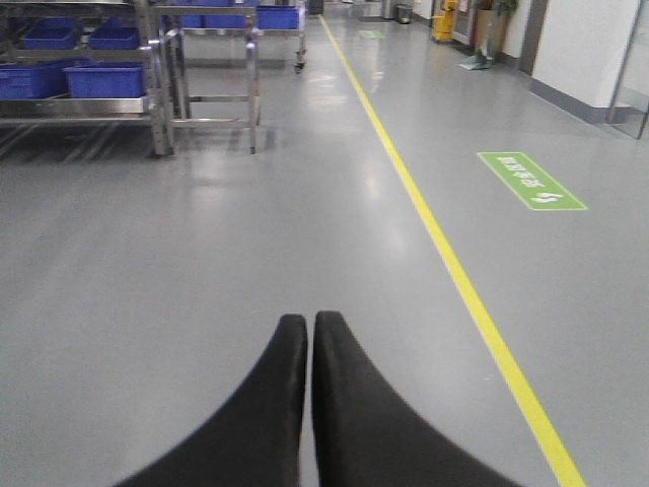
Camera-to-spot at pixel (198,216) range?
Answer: About 2.2 m
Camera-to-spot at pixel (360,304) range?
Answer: About 1.6 m
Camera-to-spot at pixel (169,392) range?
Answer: About 1.3 m
